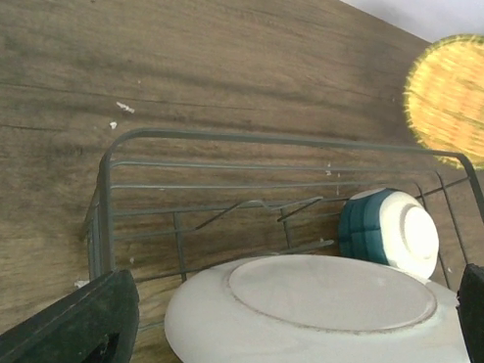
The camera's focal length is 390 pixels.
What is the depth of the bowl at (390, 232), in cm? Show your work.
Real size ≈ 10.3 cm
Edge pixels: (340, 214), (438, 242)
Size in pixels = sqrt((438 - 340)^2 + (242 - 214)^2) = 102 px
Depth = focal length * real size / size in pixels = 390 * 10.3 / 102 = 39.4 cm
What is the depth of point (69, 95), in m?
0.286
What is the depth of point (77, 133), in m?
0.281
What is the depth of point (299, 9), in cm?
52.8
